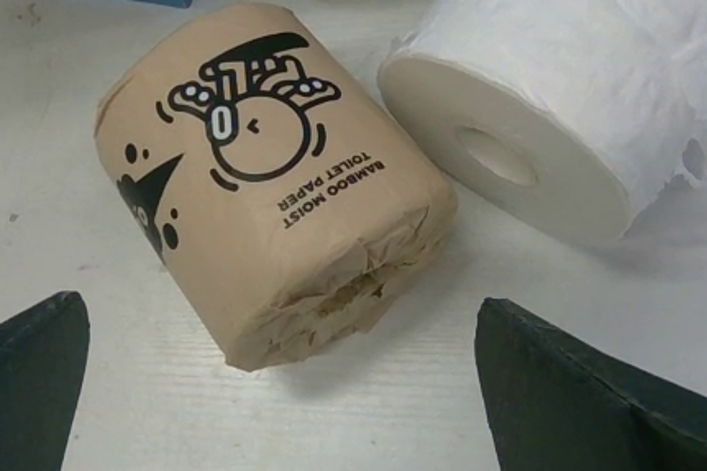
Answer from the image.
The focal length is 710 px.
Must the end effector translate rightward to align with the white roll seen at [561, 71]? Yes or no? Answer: Yes
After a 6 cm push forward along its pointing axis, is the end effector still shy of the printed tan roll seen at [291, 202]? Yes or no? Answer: Yes
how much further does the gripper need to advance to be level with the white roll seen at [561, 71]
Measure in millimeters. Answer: 96 mm
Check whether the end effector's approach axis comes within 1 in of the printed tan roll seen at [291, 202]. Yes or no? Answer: No
